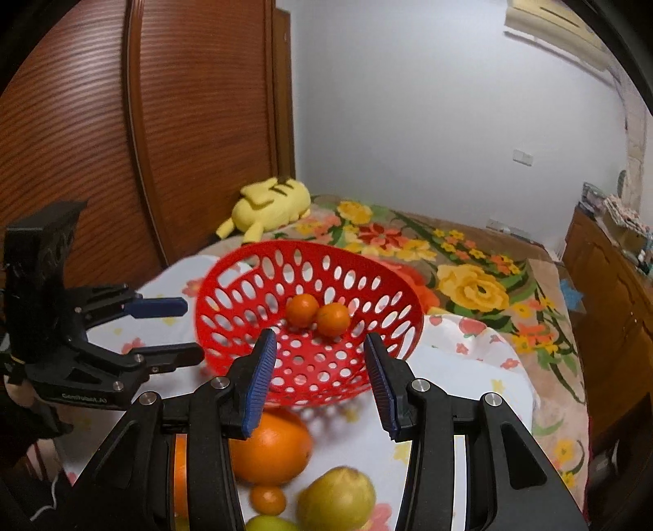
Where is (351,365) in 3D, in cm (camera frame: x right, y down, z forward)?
(3.9, 11.8, 29.6)

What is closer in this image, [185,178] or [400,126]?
[185,178]

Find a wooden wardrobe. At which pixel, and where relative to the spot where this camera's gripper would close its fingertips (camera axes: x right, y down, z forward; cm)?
[123,143], offset (-63.8, -44.7, 41.6)

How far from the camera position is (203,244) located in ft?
3.179

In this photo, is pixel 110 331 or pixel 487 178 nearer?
pixel 110 331

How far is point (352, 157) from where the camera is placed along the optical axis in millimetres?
2001

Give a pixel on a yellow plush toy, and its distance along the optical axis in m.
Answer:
(269, 204), 1.016 m

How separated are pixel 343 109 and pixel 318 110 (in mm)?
238

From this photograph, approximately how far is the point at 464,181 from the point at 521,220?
0.585 m

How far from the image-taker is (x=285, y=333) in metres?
0.339

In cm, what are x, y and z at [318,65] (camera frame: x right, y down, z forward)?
(-1.2, -174.2, 160.8)

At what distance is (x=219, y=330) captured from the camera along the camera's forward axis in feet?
0.856

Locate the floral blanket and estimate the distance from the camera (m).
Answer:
(469,278), 0.861 m

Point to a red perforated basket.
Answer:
[229, 282]

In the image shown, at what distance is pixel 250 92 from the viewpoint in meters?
0.893

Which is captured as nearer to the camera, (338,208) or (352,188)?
(338,208)

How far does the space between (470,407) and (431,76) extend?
2.053 m

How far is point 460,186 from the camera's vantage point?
1674 millimetres

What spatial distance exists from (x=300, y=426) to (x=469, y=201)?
6.739 ft

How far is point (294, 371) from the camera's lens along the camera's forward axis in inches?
11.40

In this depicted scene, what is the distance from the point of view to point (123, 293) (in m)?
0.176

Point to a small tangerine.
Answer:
(267,499)
